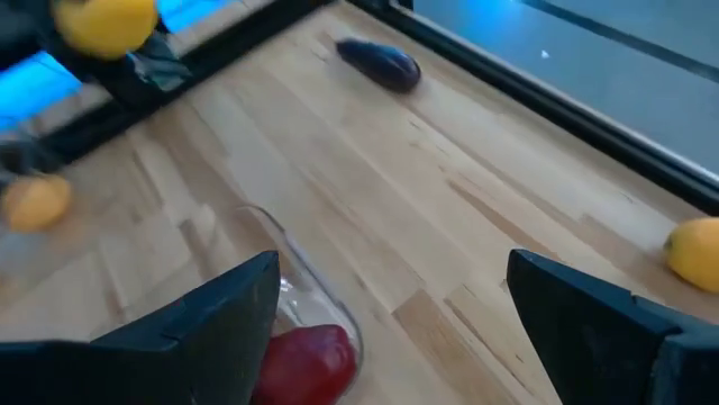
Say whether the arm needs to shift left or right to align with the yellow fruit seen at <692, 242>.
Right
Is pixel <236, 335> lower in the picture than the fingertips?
Yep
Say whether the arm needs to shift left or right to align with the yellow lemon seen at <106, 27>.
Left
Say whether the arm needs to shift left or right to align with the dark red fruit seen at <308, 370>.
Left
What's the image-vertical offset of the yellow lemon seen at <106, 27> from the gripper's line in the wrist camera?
8.2 cm up
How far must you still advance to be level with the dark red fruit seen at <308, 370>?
10.8 cm
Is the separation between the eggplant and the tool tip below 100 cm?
Yep
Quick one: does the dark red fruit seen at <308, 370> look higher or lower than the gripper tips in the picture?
Lower
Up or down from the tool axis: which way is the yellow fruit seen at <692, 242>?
Down
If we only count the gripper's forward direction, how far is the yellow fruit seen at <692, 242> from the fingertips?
15.8 cm
